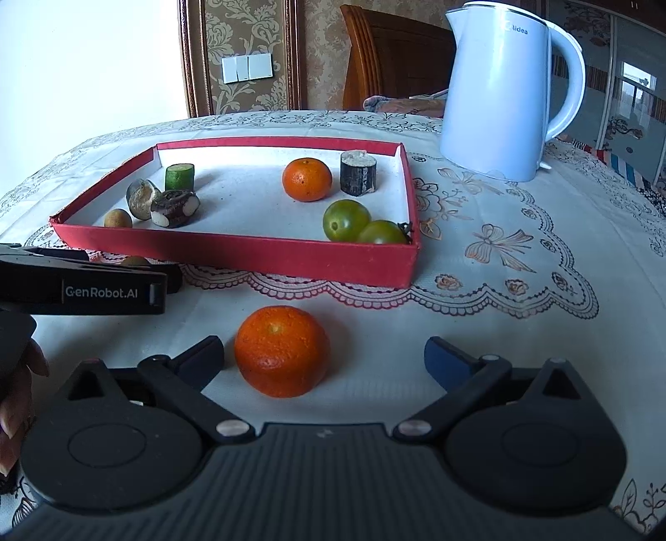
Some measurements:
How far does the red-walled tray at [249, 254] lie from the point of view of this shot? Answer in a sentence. In camera coordinates, the red-walled tray at [249, 254] has a depth of 0.188 m.
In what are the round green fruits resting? A shallow red-edged tray
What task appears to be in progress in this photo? Picking up items with grippers
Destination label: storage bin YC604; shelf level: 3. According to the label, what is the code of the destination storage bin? YC604
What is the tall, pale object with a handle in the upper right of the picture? An electric kettle
